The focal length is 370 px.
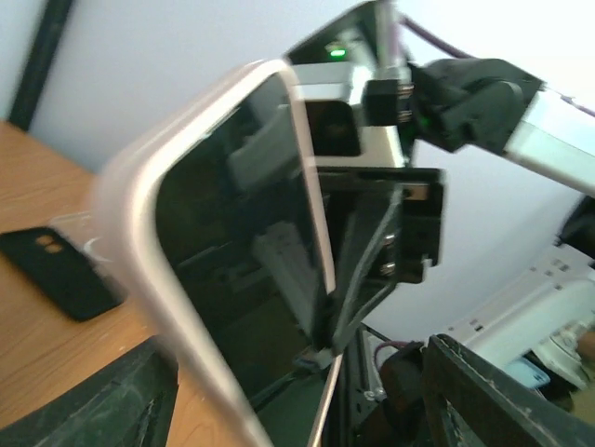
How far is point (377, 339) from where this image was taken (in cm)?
74.8

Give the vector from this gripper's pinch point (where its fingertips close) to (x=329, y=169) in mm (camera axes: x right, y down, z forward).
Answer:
(19, -66, 114)

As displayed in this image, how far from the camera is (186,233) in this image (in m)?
0.070

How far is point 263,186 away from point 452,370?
6.3 cm

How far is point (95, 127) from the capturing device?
2.256ft

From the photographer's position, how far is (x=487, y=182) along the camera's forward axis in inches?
24.74

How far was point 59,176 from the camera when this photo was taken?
60.7 cm

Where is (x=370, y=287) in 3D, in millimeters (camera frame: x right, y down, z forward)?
(41, 34, 198)

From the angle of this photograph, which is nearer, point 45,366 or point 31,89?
point 45,366

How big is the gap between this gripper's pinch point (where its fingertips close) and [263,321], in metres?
0.016

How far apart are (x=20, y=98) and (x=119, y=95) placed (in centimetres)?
18.3

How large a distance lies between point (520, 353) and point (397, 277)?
26.1 cm

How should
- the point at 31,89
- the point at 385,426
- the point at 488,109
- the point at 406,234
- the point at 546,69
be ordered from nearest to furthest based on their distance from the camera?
the point at 406,234
the point at 488,109
the point at 385,426
the point at 546,69
the point at 31,89

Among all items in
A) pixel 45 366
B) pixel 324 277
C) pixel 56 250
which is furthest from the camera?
pixel 56 250

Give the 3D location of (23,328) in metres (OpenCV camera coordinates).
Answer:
(-0.264, 0.101, 0.350)

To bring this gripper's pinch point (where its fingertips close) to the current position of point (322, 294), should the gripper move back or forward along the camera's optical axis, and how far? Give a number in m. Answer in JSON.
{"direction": "forward", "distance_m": 0.058}

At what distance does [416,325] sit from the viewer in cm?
72.7

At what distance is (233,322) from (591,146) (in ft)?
1.090

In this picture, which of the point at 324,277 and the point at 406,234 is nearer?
the point at 324,277

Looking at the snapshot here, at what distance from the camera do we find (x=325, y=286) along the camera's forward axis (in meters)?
0.155

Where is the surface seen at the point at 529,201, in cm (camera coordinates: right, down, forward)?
(41.1, -4.0, 63.0)

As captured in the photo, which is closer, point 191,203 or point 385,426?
point 191,203

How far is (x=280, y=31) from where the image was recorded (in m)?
0.609

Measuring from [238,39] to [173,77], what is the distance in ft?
0.444

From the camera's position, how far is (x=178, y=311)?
0.070 meters

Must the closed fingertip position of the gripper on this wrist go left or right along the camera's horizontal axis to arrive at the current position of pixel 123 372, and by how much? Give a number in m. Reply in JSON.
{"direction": "left", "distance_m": 0.036}
